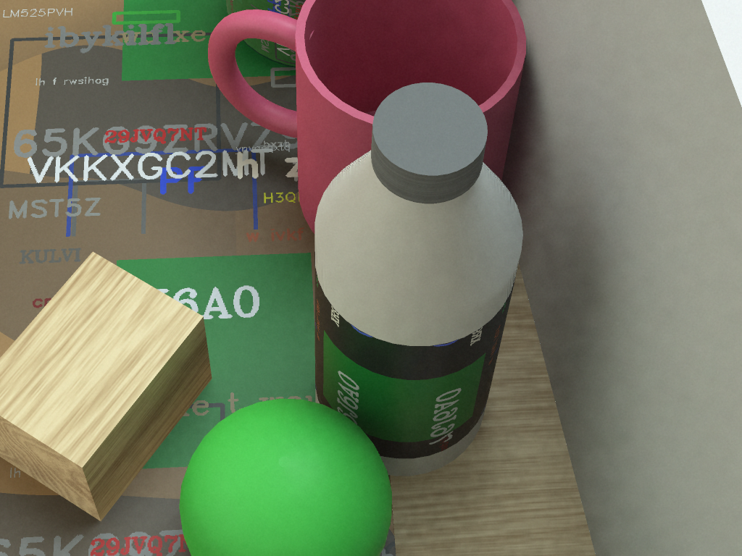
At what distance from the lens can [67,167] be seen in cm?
56.3

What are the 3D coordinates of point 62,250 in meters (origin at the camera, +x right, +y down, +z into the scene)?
(-0.115, -0.010, 0.544)

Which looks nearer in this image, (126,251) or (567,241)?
(567,241)

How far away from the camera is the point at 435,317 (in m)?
0.406

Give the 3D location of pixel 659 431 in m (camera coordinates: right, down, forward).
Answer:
(0.079, 0.042, 0.399)

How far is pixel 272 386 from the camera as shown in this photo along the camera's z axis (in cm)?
51.8

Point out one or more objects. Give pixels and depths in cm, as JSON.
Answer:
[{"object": "bottle", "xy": [415, 279], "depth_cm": 39.9}]

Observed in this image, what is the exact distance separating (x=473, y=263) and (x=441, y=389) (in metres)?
0.059

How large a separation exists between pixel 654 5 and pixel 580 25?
0.068 m

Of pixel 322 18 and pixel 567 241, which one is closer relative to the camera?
pixel 567 241

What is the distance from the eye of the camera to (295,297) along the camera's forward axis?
1.760ft

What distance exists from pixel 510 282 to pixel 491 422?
10.5 centimetres

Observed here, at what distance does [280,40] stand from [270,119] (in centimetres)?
5.0

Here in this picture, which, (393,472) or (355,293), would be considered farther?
(393,472)

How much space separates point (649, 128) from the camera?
373mm

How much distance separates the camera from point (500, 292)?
415mm

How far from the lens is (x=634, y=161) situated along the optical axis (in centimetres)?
38.9

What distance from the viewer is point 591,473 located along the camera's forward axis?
0.479 m
